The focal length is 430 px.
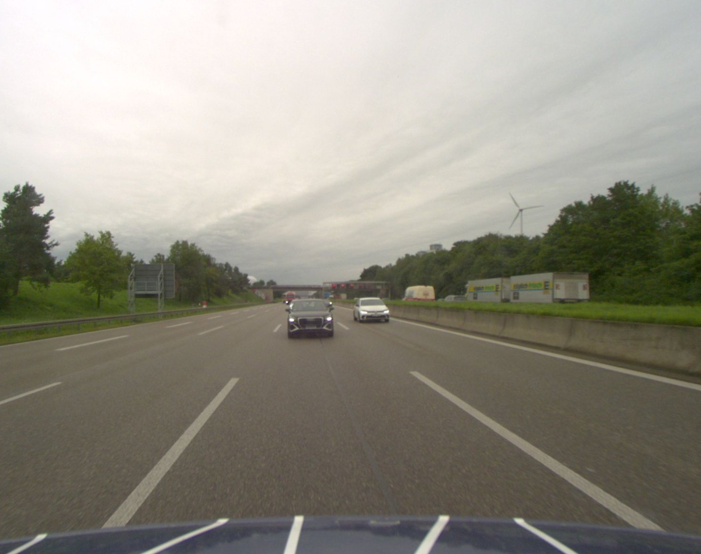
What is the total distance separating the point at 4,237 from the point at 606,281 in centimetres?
4734

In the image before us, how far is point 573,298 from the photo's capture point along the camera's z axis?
3194 cm

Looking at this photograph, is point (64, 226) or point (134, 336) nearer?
point (134, 336)

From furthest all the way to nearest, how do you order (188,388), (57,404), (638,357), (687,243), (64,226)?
(687,243) → (64,226) → (638,357) → (188,388) → (57,404)

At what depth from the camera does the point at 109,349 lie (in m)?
14.3

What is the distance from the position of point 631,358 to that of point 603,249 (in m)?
60.1

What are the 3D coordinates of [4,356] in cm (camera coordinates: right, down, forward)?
(-1161, 266, 1288)

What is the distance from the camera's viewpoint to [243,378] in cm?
870

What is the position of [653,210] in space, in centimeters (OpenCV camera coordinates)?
(3624, -779, 5807)

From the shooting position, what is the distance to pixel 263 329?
897 inches

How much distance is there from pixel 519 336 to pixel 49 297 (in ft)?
151

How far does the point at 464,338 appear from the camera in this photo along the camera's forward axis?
16111 mm

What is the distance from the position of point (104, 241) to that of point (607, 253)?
205 ft

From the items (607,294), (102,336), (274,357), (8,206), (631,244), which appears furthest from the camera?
(631,244)

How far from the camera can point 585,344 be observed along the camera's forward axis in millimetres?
10795

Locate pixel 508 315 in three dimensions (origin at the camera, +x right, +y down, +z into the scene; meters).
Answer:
(5.08, 1.33, 14.93)

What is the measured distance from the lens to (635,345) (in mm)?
9311

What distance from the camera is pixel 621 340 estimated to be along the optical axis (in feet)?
31.7

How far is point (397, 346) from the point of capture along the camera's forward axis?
1393 centimetres

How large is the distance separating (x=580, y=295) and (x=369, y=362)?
25990 millimetres

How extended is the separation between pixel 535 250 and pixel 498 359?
244ft

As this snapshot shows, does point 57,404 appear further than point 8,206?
No

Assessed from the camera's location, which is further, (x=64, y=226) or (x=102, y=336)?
(x=64, y=226)
